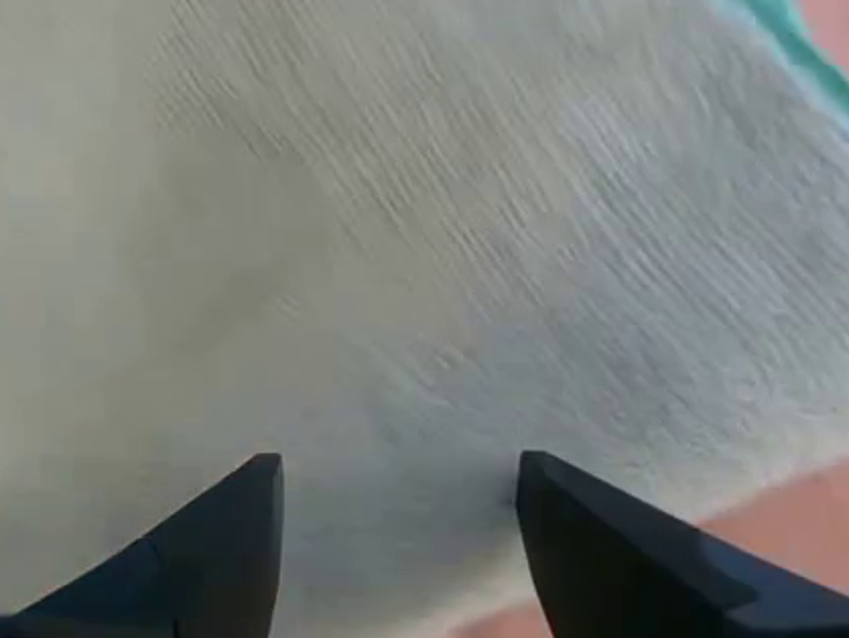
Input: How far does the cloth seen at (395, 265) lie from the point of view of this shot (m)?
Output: approximately 0.14 m
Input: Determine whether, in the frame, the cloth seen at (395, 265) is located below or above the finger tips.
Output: above
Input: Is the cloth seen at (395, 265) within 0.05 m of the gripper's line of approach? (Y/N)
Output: Y
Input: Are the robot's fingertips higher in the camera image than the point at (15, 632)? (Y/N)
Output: Y
